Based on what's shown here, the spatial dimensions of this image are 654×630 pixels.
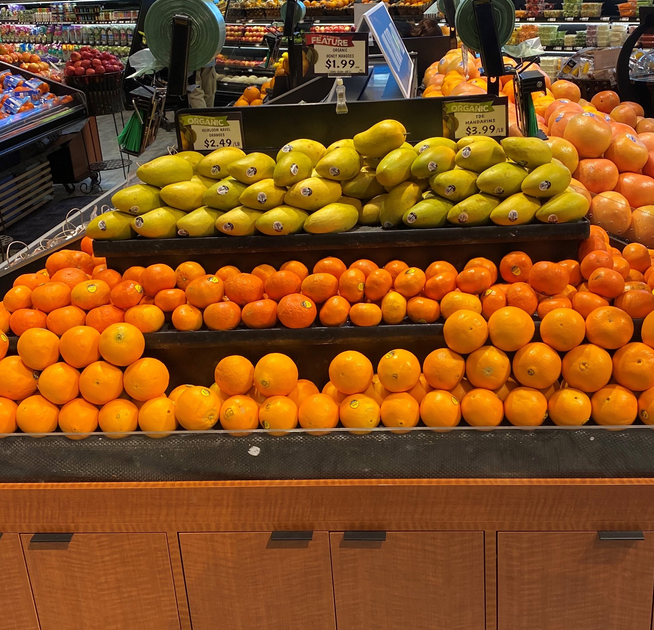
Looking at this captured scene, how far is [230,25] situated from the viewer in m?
8.29

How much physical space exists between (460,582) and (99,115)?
880cm

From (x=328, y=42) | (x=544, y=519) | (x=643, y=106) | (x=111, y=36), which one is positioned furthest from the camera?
(x=111, y=36)

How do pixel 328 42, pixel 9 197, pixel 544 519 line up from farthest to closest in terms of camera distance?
pixel 9 197 > pixel 328 42 > pixel 544 519

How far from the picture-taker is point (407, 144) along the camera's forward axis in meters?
1.89

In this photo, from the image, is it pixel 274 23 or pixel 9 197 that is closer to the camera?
pixel 9 197

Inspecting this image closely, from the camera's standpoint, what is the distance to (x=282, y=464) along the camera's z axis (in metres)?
1.61

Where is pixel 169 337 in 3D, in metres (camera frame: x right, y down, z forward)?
(-0.38, 0.05, 1.80)

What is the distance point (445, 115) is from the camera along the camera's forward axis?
202 centimetres

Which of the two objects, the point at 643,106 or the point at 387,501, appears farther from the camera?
the point at 643,106

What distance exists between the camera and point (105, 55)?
7.61m

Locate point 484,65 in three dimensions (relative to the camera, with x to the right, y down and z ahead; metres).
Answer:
(0.49, -0.78, 2.23)

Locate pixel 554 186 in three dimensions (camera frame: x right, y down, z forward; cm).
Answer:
(55, -31, 174)

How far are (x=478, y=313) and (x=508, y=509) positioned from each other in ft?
1.44

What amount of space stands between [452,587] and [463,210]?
87 centimetres

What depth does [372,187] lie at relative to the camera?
6.22 ft

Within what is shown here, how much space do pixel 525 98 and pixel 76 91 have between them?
5723 millimetres

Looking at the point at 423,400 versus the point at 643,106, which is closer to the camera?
the point at 423,400

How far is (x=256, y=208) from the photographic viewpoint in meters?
1.85

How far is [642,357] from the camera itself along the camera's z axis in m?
1.56

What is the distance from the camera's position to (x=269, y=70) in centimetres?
686

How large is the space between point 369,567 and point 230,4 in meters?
8.56

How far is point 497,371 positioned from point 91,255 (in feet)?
4.10
